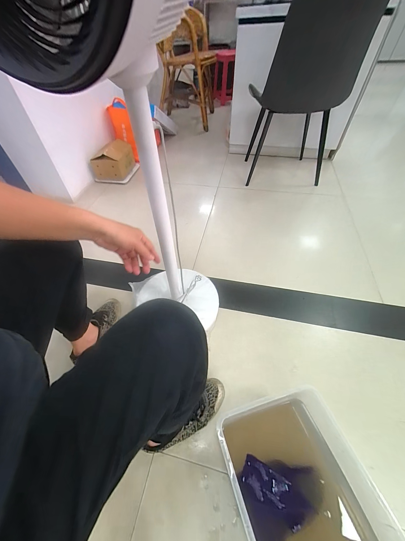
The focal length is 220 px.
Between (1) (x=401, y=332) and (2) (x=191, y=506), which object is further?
(1) (x=401, y=332)

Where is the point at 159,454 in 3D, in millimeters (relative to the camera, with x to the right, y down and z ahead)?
(-126, 512, 612)

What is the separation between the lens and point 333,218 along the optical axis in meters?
1.295

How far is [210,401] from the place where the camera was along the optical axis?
26.16 inches

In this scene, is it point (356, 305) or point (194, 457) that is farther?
point (356, 305)

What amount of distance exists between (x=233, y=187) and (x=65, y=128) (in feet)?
3.902

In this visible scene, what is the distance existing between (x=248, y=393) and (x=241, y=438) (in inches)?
4.93

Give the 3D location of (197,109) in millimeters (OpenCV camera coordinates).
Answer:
(-69, -1774, 2381)

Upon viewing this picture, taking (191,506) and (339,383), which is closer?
(191,506)

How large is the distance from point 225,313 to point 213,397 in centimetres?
31.2

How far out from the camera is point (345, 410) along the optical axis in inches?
27.34

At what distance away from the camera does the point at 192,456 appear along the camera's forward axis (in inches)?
24.15

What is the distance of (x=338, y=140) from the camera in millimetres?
1528

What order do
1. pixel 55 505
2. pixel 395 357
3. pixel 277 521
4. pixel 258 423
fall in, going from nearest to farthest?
1. pixel 55 505
2. pixel 277 521
3. pixel 258 423
4. pixel 395 357

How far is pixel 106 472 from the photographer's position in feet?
0.880

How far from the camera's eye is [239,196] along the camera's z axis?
1.447 metres

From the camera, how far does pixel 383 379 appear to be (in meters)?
0.750

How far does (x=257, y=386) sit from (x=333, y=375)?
0.255m

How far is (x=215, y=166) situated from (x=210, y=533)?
6.102 feet

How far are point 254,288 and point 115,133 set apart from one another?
165.7 centimetres

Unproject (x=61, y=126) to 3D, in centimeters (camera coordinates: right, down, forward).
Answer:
(-93.6, -95.2, 137.7)

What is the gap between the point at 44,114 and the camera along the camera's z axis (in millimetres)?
1329

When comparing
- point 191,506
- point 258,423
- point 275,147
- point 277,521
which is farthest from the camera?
point 275,147
